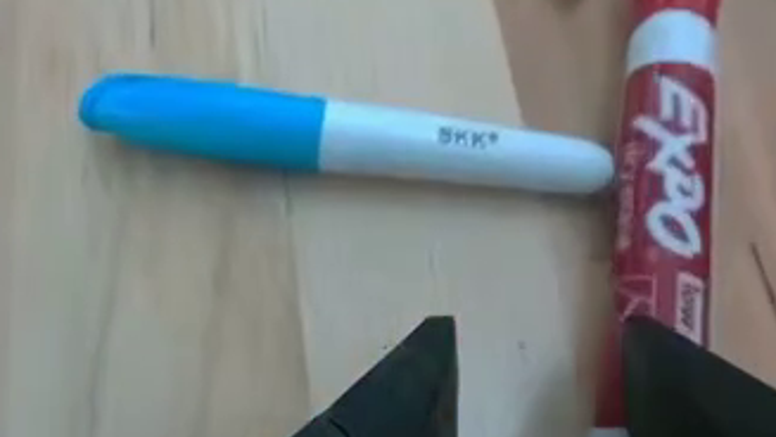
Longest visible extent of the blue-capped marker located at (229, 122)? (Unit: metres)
0.088 metres
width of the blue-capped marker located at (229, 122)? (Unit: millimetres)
11 millimetres
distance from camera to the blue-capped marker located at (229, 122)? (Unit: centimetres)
12.3 centimetres
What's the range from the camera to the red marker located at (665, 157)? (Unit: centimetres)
12.7 centimetres
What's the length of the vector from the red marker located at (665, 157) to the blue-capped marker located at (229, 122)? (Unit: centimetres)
7.1 centimetres
